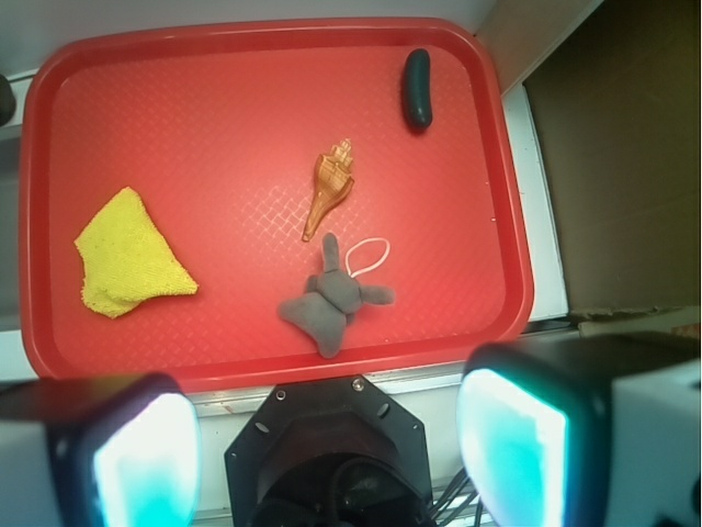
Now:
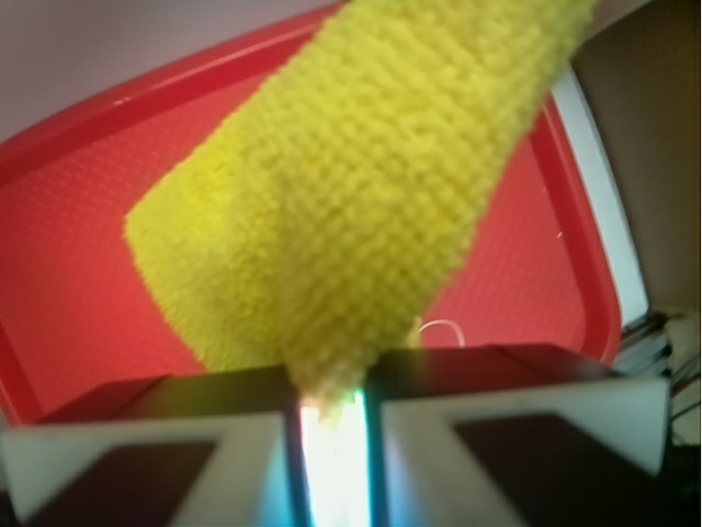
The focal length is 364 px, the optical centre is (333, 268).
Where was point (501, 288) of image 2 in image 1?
[439, 245]
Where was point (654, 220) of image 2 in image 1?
[576, 228]
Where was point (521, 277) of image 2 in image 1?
[457, 242]
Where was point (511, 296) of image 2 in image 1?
[445, 254]
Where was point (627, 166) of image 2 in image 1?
[560, 183]
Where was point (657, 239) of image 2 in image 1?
[577, 246]
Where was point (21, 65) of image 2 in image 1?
out of view
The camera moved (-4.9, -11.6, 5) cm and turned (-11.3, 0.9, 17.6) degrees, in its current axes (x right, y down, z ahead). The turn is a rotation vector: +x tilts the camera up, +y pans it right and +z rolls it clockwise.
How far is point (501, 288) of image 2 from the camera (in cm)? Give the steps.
In image 1: (439, 245)
Lens distortion: small
Without the rotation = (439, 245) rotated by (11.3, -0.9, -17.6) degrees = (414, 141)
Parallax in y = 141 - 288 = -147 px
Pixels from centre = 141 - 268 = -127 px
Depth = (focal length * move down - pixels from centre * move ahead) / parallax = (364 * (-11.6) - (-127) * 5) / (-147) = (-4222.4 - (-635)) / (-147) = -3587.4 / (-147) = 24.4 cm
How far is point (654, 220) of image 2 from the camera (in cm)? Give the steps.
In image 1: (576, 228)
Lens distortion: too large to triangulate
Depth by eye ~ 23.0 cm
